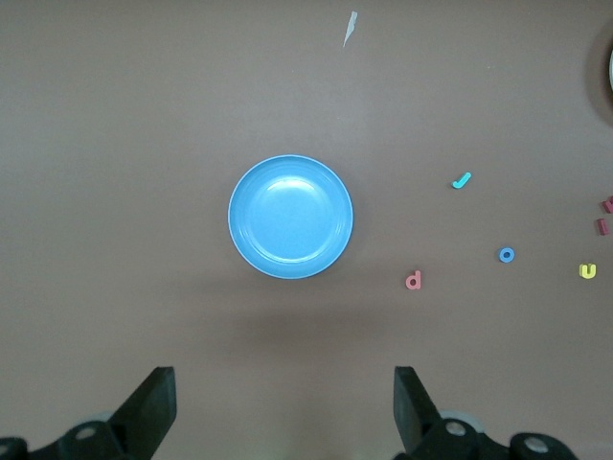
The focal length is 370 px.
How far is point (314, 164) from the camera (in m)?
0.584
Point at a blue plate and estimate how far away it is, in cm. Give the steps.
Position in the image: (290, 211)
Endpoints: (246, 172), (334, 261)
Size in the image = sqrt((334 - 246)^2 + (261 - 172)^2) = 125 px
Real size ≈ 19.8 cm
Depth = focal length * real size / size in the image = 370 * 19.8 / 125 = 58.6 cm
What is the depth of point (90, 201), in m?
0.607
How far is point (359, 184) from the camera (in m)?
0.606
